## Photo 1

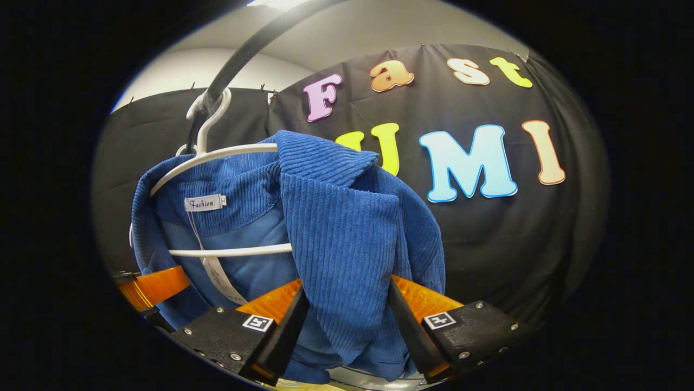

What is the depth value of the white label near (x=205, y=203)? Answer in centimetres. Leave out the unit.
12.5
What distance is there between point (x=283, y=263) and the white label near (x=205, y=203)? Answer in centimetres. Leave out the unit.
10.1
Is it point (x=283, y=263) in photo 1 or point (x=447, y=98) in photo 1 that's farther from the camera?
point (x=447, y=98) in photo 1
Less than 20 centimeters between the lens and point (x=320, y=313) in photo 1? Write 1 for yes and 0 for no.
1
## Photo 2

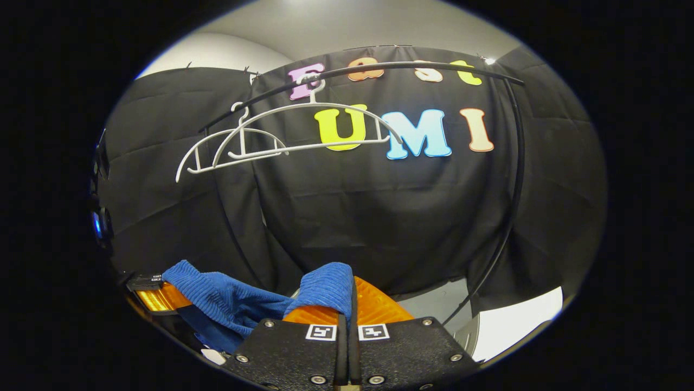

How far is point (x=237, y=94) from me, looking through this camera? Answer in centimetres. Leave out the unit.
90.3
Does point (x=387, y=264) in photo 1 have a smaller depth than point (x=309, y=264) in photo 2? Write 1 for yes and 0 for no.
1
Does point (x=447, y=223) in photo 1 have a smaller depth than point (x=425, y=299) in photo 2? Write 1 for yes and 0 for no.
1
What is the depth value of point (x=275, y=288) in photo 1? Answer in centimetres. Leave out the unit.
14.6
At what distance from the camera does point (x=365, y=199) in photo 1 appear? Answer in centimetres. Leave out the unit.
10.5
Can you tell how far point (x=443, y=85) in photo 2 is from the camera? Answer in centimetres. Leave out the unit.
70.7
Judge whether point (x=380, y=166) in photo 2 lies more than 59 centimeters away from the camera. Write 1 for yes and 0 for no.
1
